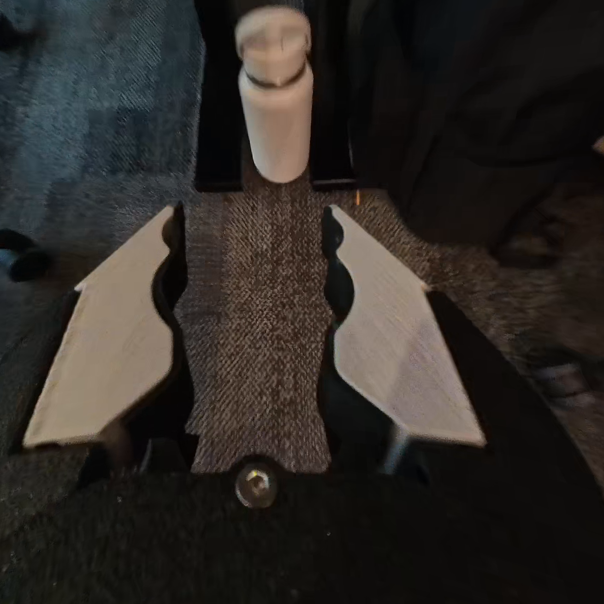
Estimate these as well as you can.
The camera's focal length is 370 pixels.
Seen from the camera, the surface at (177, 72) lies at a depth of 64 cm.
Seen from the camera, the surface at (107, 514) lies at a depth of 5 cm.
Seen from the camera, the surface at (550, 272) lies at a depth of 57 cm.
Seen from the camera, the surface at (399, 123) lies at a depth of 42 cm.
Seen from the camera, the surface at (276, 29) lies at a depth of 33 cm.
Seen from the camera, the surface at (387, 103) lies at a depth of 41 cm.
